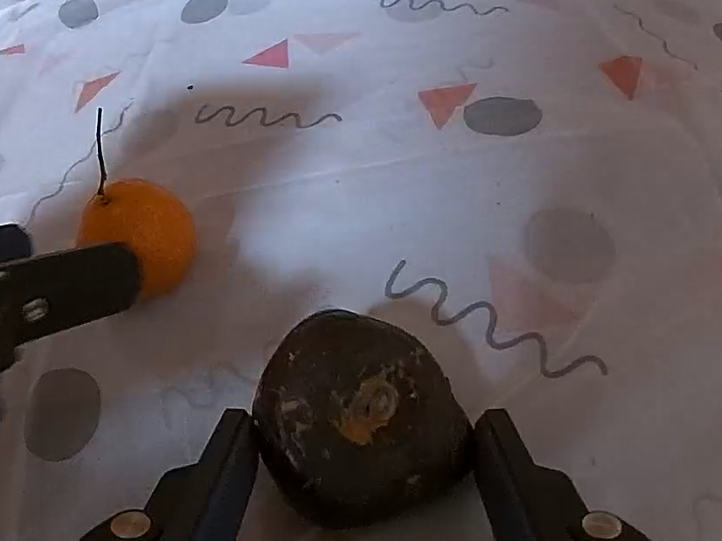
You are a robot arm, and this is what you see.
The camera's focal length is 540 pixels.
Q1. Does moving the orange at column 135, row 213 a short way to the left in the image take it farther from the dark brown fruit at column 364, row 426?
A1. yes

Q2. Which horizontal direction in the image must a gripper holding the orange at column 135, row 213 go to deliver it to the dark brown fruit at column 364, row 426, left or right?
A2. right

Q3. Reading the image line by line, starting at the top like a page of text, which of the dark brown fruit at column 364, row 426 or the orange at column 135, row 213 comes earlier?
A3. the orange

